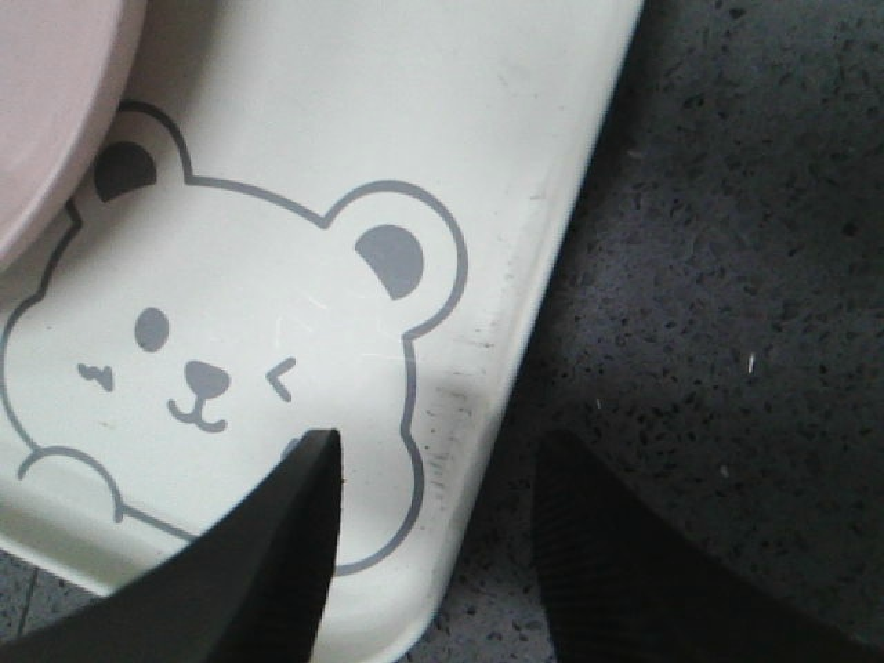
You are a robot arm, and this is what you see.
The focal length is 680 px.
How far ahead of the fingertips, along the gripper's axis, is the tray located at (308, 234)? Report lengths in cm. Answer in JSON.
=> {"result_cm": 4.9}
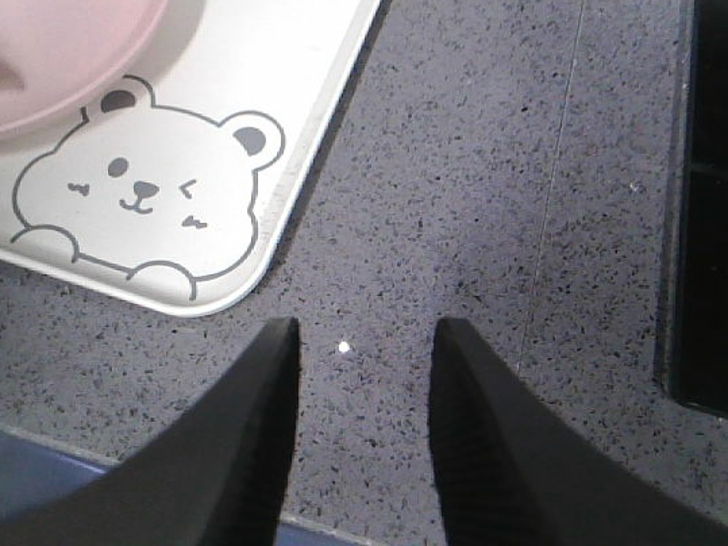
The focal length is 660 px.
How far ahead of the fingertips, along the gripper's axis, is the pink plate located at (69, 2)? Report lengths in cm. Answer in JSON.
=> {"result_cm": 26.9}
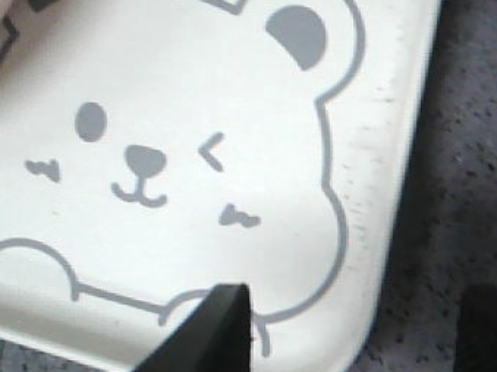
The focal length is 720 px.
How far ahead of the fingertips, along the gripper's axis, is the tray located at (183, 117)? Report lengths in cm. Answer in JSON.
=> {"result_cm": 8.0}
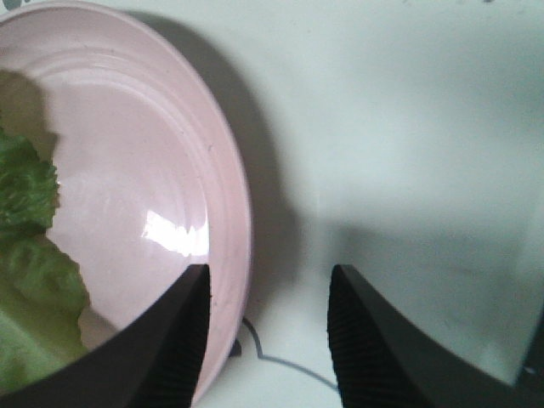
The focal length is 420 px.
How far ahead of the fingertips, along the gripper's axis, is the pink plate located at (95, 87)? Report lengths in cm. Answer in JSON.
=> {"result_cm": 10.2}
